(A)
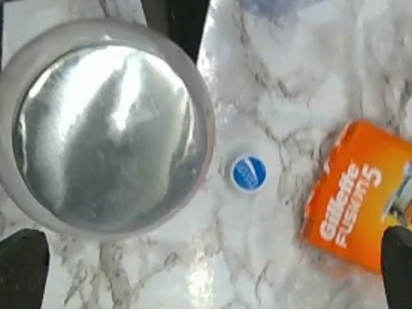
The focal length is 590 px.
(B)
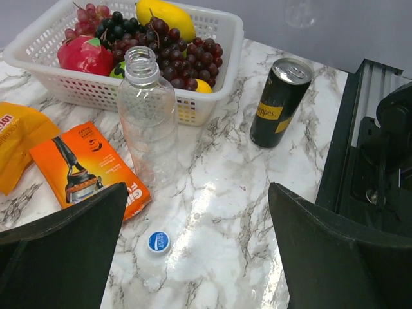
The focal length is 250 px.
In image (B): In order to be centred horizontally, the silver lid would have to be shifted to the left.
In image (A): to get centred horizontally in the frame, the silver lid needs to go right.
